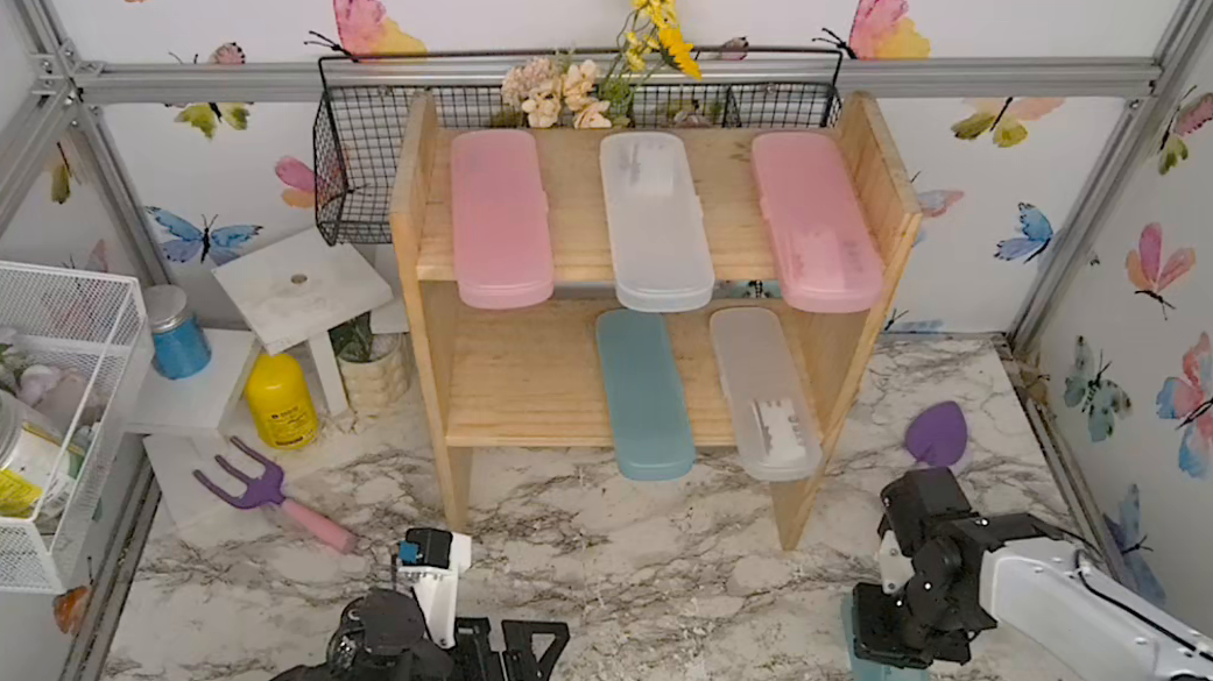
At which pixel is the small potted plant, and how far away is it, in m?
(374, 367), 1.091 m
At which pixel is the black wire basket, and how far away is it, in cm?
(361, 93), 94.3 cm
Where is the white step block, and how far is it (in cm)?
(177, 419), 96.7 cm
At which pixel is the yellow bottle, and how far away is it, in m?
(280, 406), 1.035 m
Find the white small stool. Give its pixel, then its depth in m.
(298, 289), 0.973 m
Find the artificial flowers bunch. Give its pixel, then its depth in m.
(547, 93), 0.839 m
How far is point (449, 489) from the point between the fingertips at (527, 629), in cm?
21.3
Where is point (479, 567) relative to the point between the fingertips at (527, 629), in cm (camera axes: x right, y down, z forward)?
-6.4, -1.4, 24.1
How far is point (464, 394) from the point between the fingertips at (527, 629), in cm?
25.5
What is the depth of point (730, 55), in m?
0.971
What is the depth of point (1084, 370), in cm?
114.7
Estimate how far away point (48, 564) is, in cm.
64.7
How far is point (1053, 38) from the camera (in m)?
0.945
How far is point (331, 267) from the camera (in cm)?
98.2
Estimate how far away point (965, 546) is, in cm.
65.7
